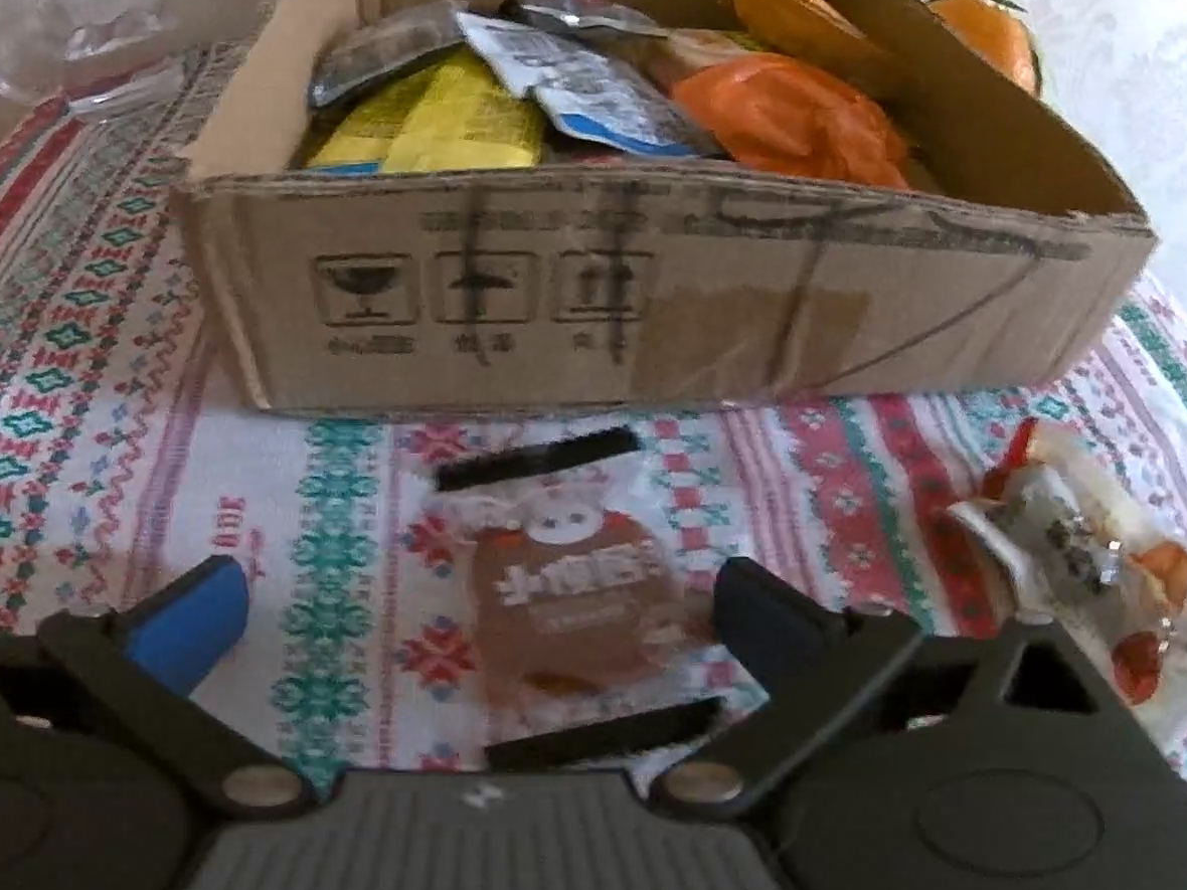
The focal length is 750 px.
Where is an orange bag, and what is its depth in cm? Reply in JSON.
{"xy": [773, 109], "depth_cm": 23.5}
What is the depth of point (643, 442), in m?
0.18
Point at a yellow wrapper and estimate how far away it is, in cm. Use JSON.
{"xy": [466, 123], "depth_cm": 22.4}
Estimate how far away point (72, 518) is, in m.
0.16
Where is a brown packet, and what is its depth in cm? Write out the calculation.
Location: (588, 627)
Endpoints: (473, 604), (672, 557)
Size in pixels = √((672 - 473)² + (604 - 557)²) = 204 px
Physical size ≈ 4.4 cm
Distance = focal length × physical size / size in pixels = 750 × 4.4 / 204 = 16.2 cm
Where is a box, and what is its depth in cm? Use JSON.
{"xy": [672, 282], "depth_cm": 15.2}
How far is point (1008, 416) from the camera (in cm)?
19.0
